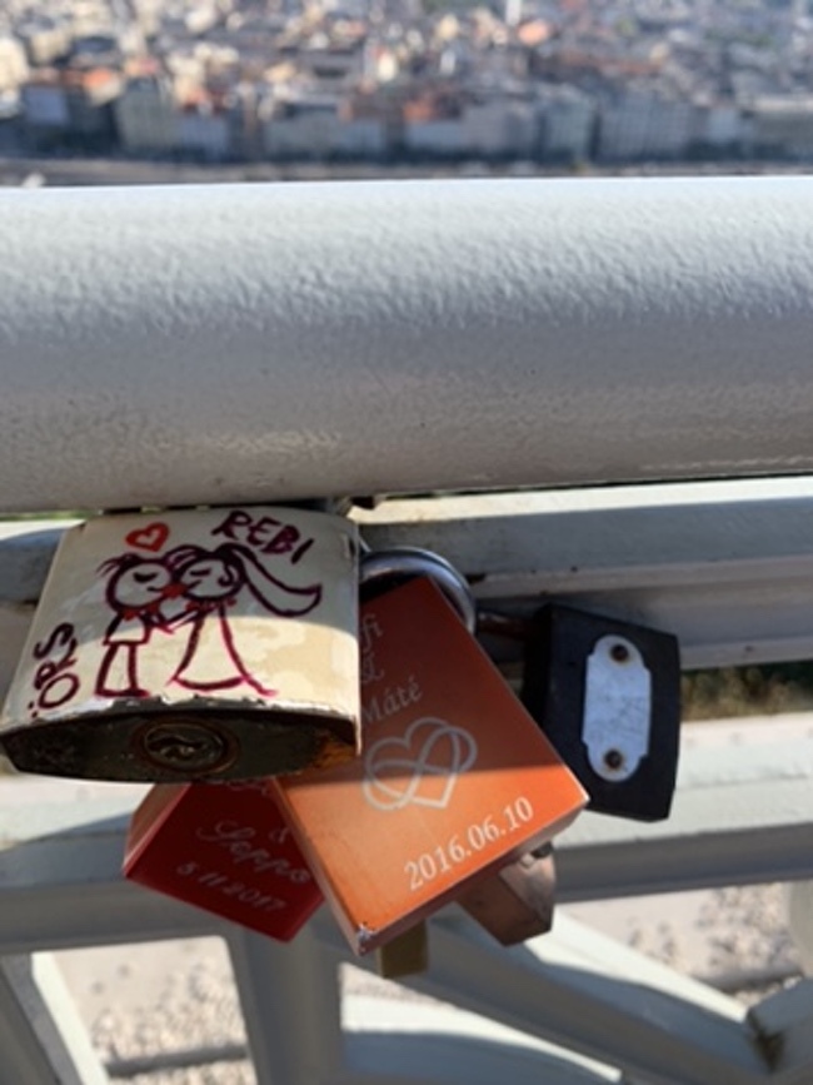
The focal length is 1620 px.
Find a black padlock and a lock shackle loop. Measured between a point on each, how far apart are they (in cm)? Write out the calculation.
Black padlock: at (607, 707), depth ≈ 25.6 cm
Lock shackle loop: at (422, 568), depth ≈ 24.2 cm
Difference in the image plane ≈ 3.7 cm
Depth difference = 25.6 − 24.2 = 1.4 cm
Straight-line distance = √(difference in the image plane² + depth difference²) = √(3.7² + 1.4²) = 4.0 cm
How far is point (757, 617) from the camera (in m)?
0.271
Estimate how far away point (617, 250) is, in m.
0.202
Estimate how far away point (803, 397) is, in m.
0.207
